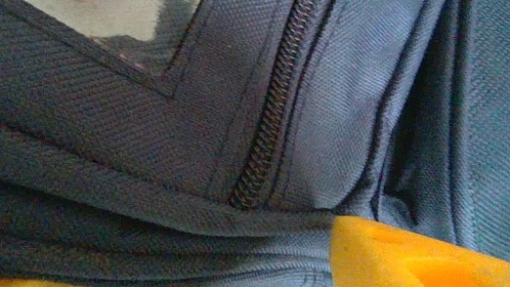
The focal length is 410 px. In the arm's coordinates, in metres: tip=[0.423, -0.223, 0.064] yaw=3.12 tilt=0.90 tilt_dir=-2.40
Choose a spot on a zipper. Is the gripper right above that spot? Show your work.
Zipper: pixel (254, 175)
Where the gripper would land: (212, 236)
Error right in the picture ≈ 0.015 m
Error up in the picture ≈ 0.013 m
Picture right, in the arm's axes = (cos(yaw), sin(yaw)) = (cos(3.12), sin(3.12)) = (-1.000, 0.022)
Picture up, in the arm's axes = (-sin(yaw), cos(yaw)) = (-0.022, -1.000)
Move = error right × picture right + error up × picture up = 0.015 × (-1.000, 0.022) + 0.013 × (-0.022, -1.000) = (-0.015, -0.013) m
New position = tip + move = (0.423, -0.223) + (-0.015, -0.013) = (0.408, -0.236) m
Length of the move = √((-0.015)² + (-0.013)²) = 0.01985 m
Lined up (within 0.02 m)? 0.01985 < 0.02, so yes
